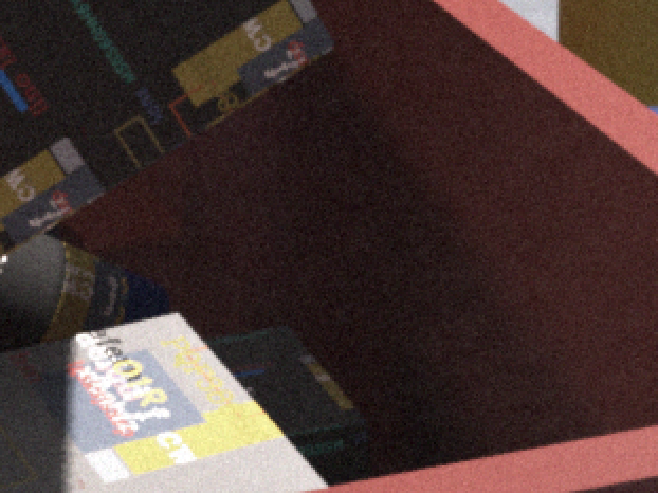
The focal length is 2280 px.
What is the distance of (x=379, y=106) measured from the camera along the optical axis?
0.576m

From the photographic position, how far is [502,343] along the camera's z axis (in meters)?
0.513

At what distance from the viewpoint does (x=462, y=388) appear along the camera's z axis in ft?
1.791

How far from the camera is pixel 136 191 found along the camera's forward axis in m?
0.882

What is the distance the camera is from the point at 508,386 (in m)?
0.513

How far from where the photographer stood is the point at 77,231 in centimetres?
84.6
